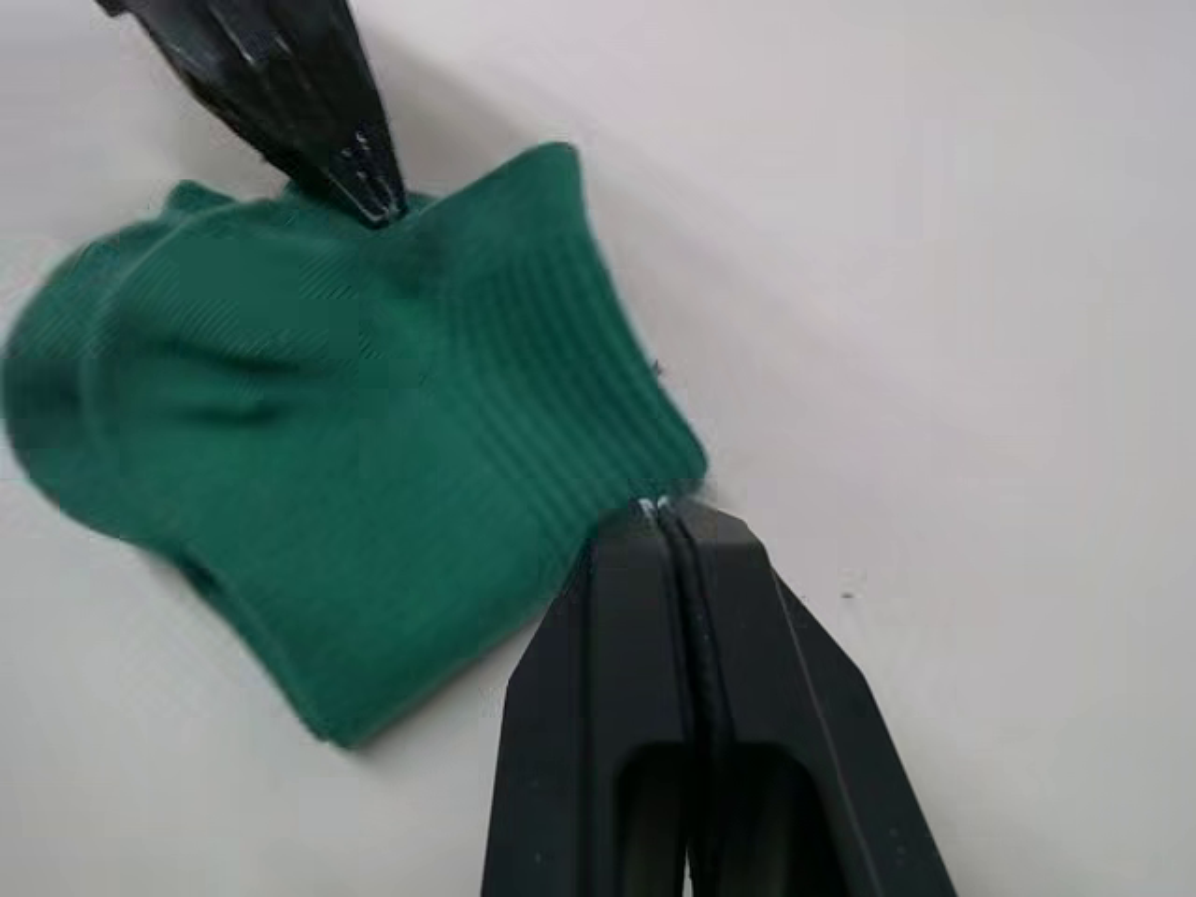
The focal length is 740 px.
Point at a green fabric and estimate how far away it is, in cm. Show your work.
Pixel: (370, 434)
Endpoints: (151, 548), (586, 225)
Size in pixels = sqrt((586 - 151)^2 + (548 - 225)^2) = 542 px
Physical size ≈ 8.8 cm
Distance from the camera = focal length * physical size / size in pixels = 740 * 8.8 / 542 = 12.0 cm
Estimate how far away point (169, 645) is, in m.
0.13
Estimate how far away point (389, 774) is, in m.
0.11
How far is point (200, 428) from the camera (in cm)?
12.0
